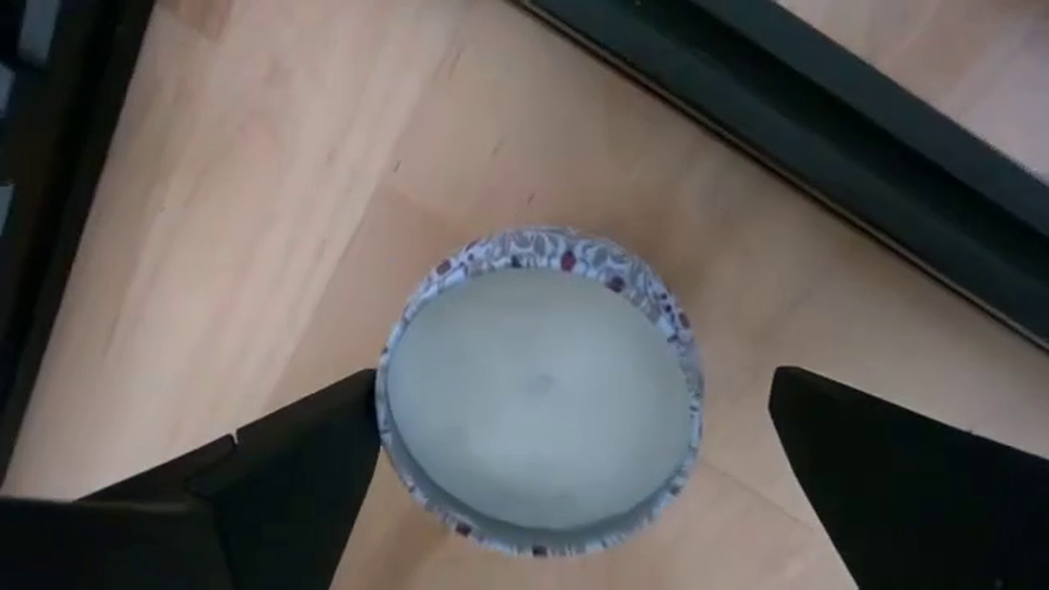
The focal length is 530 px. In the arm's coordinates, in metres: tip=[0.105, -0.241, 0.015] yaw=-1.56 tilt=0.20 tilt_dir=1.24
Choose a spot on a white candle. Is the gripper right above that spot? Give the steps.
White candle: at (540, 402)
Going straight down, the gripper lands at: (577, 388)
Error right in the picture ≈ -0.006 m
Error up in the picture ≈ 0.002 m
Picture right, in the arm's axes = (cos(yaw), sin(yaw)) = (cos(-1.56), sin(-1.56)) = (0.011, -1.000)
Picture up, in the arm's axes = (-sin(yaw), cos(yaw)) = (1.000, 0.011)
Move = error right · picture right + error up · picture up = -0.006 · (0.011, -1.000) + 0.002 · (1.000, 0.011) = (0.002, 0.006) m
Target = tip + move = (0.105, -0.241) + (0.002, 0.006) = (0.107, -0.235) m
Length of the move = √(0.002² + 0.006²) = 0.006 m
Lined up (within 0.02 m)? 0.006 < 0.02, so yes
